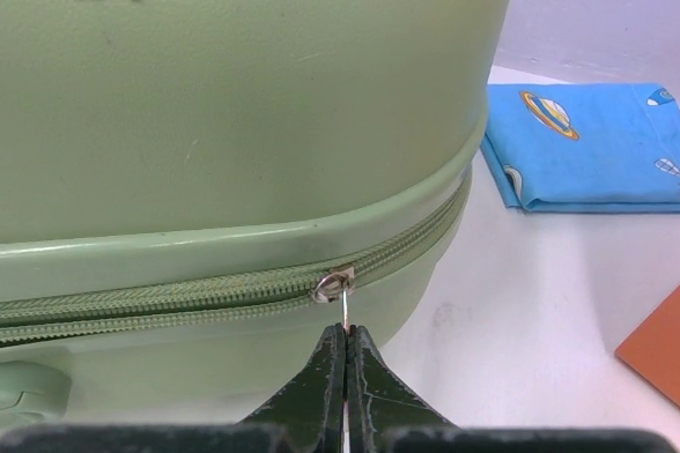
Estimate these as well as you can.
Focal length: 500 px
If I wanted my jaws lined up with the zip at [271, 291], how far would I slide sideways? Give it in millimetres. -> Left 23 millimetres
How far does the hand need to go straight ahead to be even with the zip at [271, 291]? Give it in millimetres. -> Approx. 9 millimetres
